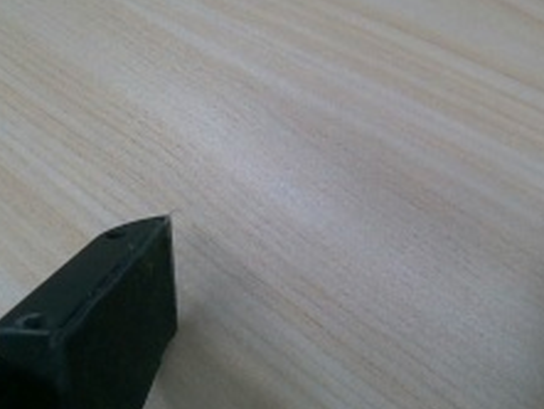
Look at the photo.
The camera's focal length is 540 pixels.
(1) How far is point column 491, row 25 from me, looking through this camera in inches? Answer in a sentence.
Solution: The distance between the lens and point column 491, row 25 is 5.4 in.
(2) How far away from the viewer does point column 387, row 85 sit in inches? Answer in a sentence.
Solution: From where the picture was taken, point column 387, row 85 is about 5.2 in away.
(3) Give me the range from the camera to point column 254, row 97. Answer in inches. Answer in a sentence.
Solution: The camera is separated from point column 254, row 97 by 5.3 in.
